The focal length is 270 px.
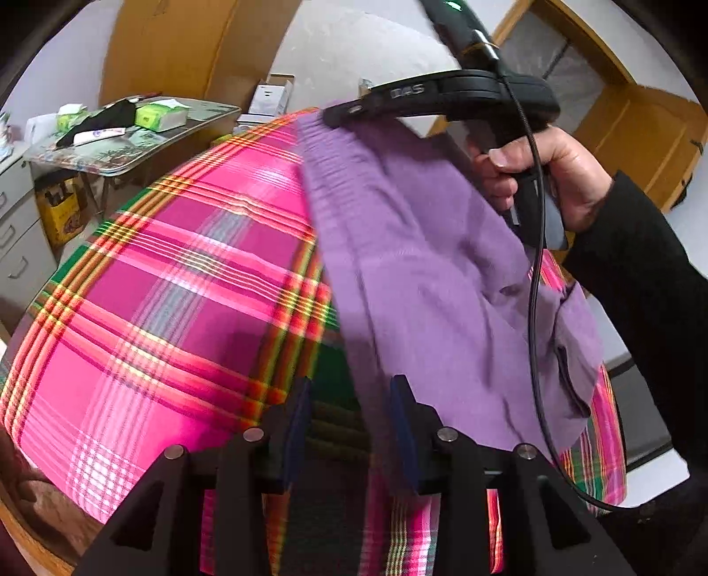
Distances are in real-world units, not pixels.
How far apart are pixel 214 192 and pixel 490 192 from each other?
0.734 ft

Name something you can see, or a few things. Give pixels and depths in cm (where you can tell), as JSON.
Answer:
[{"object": "white boxes", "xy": [272, 95], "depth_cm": 103.8}, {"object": "side table", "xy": [133, 155]}, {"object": "green packets", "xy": [159, 116], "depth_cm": 40.7}]

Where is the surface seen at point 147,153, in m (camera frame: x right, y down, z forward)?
(-0.439, -0.336, 0.383)

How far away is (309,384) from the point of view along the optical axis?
0.114m

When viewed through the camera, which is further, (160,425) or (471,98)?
(471,98)

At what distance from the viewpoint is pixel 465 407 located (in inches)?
6.24

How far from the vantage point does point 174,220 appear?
161 mm

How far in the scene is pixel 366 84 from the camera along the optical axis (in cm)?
104.0

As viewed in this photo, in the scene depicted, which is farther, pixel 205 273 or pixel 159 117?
pixel 159 117

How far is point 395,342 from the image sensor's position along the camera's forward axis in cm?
15.9

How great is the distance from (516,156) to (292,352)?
0.191 metres

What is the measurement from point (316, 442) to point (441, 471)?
70 mm

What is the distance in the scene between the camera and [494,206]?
0.589 ft

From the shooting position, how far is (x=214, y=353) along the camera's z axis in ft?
0.404

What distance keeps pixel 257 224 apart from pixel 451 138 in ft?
0.540

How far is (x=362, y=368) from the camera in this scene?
0.151 metres

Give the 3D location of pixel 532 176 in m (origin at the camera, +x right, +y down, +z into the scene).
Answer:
(0.132, -0.098, 0.149)

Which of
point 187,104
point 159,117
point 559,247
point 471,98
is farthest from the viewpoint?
point 187,104
